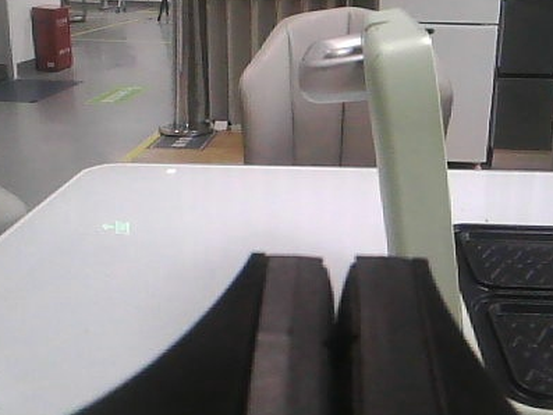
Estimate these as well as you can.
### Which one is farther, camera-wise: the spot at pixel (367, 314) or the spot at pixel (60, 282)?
That's the spot at pixel (60, 282).

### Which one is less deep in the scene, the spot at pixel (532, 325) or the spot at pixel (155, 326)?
The spot at pixel (532, 325), by the look of it.

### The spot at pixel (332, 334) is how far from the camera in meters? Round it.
Approximately 0.10m.

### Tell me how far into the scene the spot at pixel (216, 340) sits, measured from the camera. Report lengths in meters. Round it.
Estimated at 0.09m.

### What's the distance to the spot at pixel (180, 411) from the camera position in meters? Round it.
0.08m, roughly.

